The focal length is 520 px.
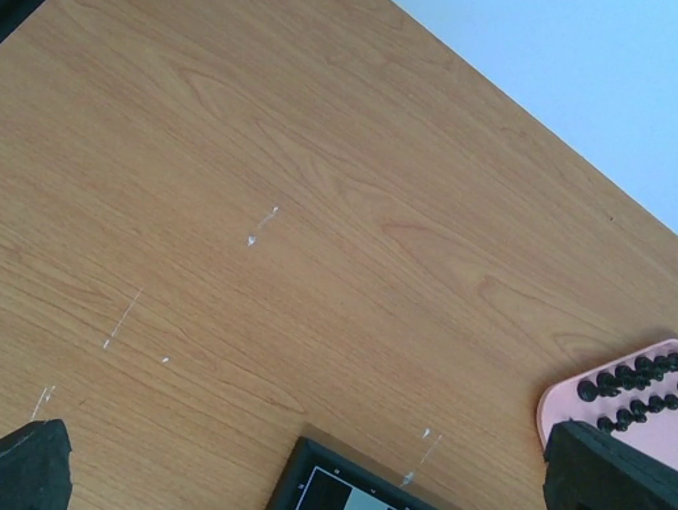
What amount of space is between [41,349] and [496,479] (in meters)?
0.363

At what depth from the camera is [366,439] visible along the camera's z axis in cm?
39.1

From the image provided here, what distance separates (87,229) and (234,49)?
192 millimetres

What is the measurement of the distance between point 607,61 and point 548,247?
0.171 metres

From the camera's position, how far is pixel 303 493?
34.5 cm

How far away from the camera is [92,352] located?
325 millimetres

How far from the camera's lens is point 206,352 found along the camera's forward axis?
1.168 feet

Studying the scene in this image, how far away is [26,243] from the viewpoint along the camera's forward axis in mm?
324

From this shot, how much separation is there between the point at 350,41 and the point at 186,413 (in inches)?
13.71

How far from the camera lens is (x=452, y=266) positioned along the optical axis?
46.1 cm

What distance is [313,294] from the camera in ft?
1.314

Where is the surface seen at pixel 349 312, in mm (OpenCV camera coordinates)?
(8, 46, 409)

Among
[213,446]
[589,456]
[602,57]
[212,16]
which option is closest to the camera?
[589,456]

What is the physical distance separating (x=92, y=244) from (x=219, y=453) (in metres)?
0.167

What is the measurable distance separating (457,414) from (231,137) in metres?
0.290

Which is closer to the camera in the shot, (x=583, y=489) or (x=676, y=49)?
(x=583, y=489)

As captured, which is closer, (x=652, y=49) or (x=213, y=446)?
(x=213, y=446)

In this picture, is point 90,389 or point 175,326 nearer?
point 90,389

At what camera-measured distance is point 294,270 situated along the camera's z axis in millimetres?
398

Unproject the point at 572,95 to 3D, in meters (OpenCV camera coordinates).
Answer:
(0.223, -0.153, 0.511)

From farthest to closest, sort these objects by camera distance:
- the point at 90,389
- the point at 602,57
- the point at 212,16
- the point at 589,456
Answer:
the point at 602,57 > the point at 212,16 > the point at 90,389 > the point at 589,456

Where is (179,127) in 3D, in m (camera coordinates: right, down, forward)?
(-0.121, -0.097, 0.386)

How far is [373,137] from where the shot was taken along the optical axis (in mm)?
458
